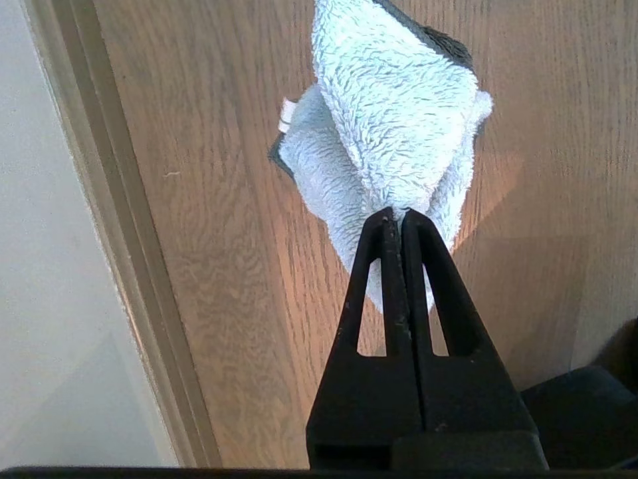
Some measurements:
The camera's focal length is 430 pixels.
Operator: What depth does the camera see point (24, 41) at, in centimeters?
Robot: ~34 cm
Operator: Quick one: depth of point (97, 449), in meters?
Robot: ~0.43 m
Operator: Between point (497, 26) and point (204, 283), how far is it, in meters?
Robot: ~0.42 m
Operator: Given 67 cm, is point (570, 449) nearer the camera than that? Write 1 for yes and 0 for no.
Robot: 1
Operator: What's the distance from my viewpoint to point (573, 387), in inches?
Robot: ~18 in
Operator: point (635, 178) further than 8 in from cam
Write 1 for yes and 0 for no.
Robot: 1
